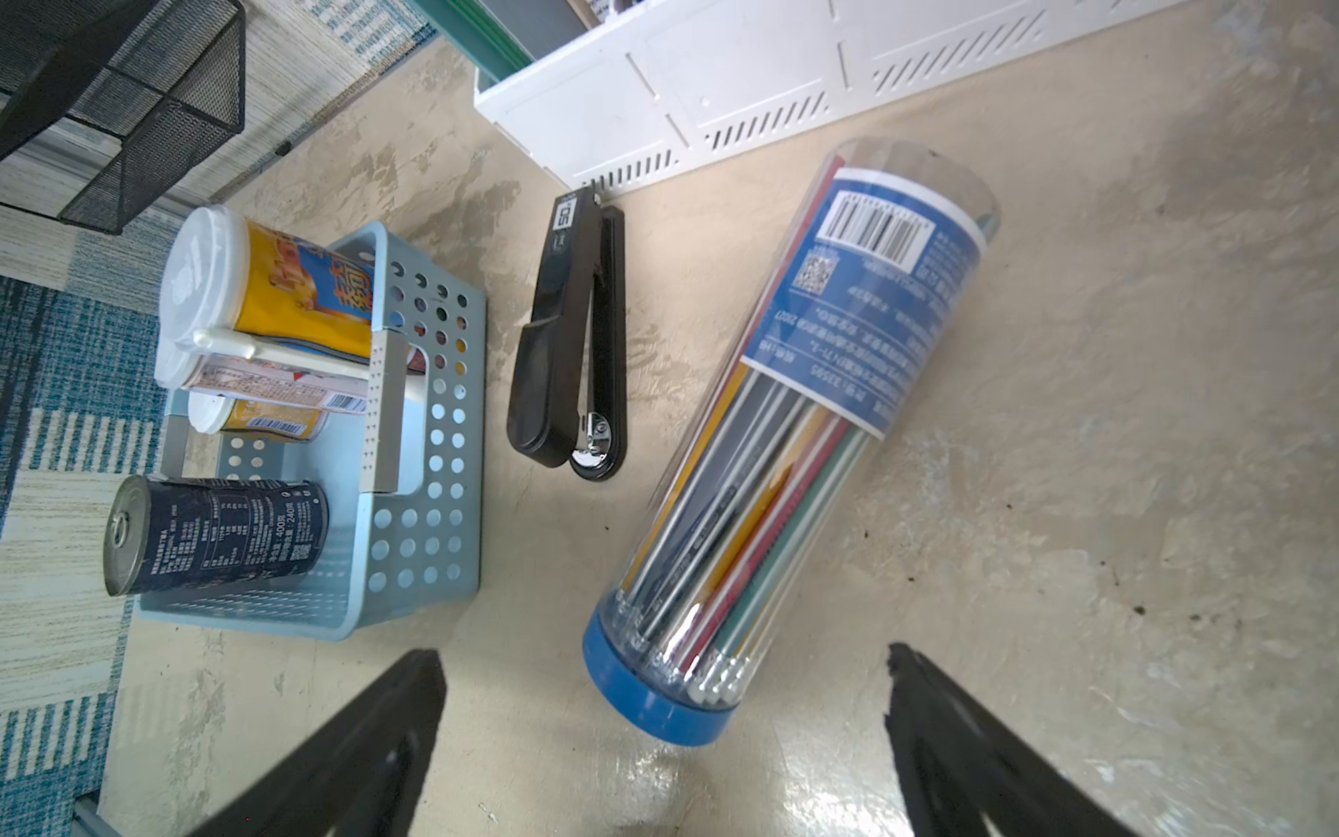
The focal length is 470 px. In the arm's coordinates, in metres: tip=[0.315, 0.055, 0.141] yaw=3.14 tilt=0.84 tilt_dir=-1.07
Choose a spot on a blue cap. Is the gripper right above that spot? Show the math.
Blue cap: pixel (681, 725)
Where the gripper would land: (805, 609)
Offset right in the picture ~ -0.033 m
Offset up in the picture ~ -0.033 m
Picture right, in the arm's axes = (cos(yaw), sin(yaw)) = (cos(3.14), sin(3.14)) = (-1.000, 0.002)
Picture up, in the arm's axes = (-sin(yaw), cos(yaw)) = (-0.002, -1.000)
Move = offset right * picture right + offset up * picture up = -0.033 * (-1.000, 0.002) + (-0.033) * (-0.002, -1.000) = (0.033, 0.033) m
Goal = tip + move = (0.315, 0.055) + (0.033, 0.033) = (0.348, 0.088) m
Distance to move = sqrt(0.033**2 + 0.033**2) = 0.047 m
Lined up (within 0.02 m)? 0.047 >= 0.02, so no
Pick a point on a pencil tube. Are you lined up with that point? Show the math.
Pencil tube: pixel (895, 224)
Where the gripper would land: (805, 609)
Offset right in the picture ~ 0.051 m
Offset up in the picture ~ 0.118 m
Picture right, in the arm's axes = (cos(yaw), sin(yaw)) = (cos(3.14), sin(3.14)) = (-1.000, 0.002)
Picture up, in the arm's axes = (-sin(yaw), cos(yaw)) = (-0.002, -1.000)
Move = offset right * picture right + offset up * picture up = 0.051 * (-1.000, 0.002) + 0.118 * (-0.002, -1.000) = (-0.051, -0.118) m
Goal = tip + move = (0.315, 0.055) + (-0.051, -0.118) = (0.264, -0.063) m
Distance to move = sqrt((-0.051)**2 + (-0.118)**2) = 0.129 m
Lined up (within 0.02 m)? 0.129 >= 0.02, so no
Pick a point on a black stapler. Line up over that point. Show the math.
Black stapler: pixel (555, 434)
Where the gripper would land: (805, 609)
Offset right in the picture ~ -0.097 m
Offset up in the picture ~ 0.071 m
Picture right, in the arm's axes = (cos(yaw), sin(yaw)) = (cos(3.14), sin(3.14)) = (-1.000, 0.002)
Picture up, in the arm's axes = (-sin(yaw), cos(yaw)) = (-0.002, -1.000)
Move = offset right * picture right + offset up * picture up = -0.097 * (-1.000, 0.002) + 0.071 * (-0.002, -1.000) = (0.097, -0.071) m
Goal = tip + move = (0.315, 0.055) + (0.097, -0.071) = (0.412, -0.016) m
Distance to move = sqrt(0.097**2 + (-0.071)**2) = 0.120 m
Lined up already (within 0.02 m)? 0.120 >= 0.02, so no
